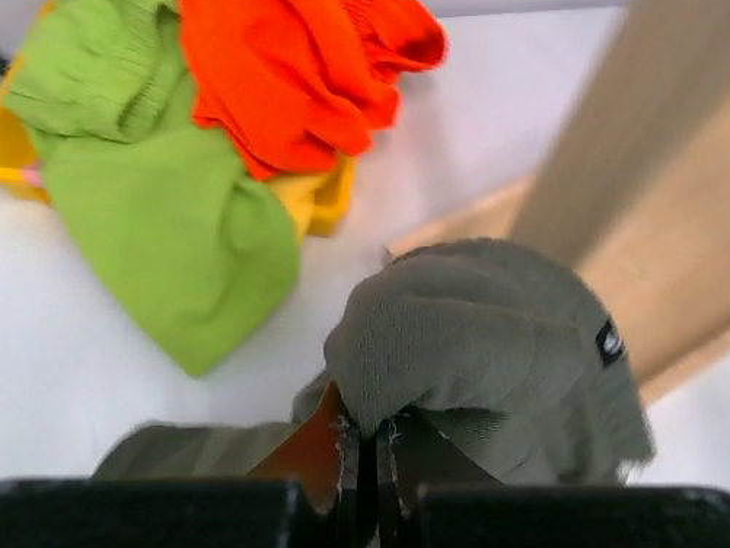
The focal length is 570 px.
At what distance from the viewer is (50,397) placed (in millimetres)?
505

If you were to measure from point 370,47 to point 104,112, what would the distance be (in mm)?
248

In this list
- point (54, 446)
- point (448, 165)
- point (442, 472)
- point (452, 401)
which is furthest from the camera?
point (448, 165)

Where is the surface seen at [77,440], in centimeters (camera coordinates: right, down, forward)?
(-25.1, 14.6, 48.6)

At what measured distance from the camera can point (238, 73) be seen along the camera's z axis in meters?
0.453

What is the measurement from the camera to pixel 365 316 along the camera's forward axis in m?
0.114

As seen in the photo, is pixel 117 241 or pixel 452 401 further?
pixel 117 241

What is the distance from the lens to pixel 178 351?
0.494 metres

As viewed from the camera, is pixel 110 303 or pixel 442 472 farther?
pixel 110 303

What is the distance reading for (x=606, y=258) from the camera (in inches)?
22.10

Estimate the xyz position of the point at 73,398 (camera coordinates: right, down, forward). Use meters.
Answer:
(-0.263, 0.112, 0.504)

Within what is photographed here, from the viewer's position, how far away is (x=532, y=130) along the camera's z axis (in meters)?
0.649

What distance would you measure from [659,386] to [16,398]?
565mm

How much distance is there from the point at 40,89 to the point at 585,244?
483 mm

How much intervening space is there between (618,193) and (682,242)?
1.298 feet

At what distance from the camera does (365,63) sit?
0.478m

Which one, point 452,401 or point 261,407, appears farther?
point 261,407

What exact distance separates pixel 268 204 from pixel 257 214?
1.4 centimetres

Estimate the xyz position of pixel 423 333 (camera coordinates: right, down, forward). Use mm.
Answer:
(12, 12, 114)

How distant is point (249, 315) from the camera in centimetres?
50.6

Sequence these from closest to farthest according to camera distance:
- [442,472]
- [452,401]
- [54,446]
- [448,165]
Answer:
[442,472]
[452,401]
[54,446]
[448,165]

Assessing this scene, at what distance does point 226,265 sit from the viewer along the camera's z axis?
49.5cm

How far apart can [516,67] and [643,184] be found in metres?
0.521
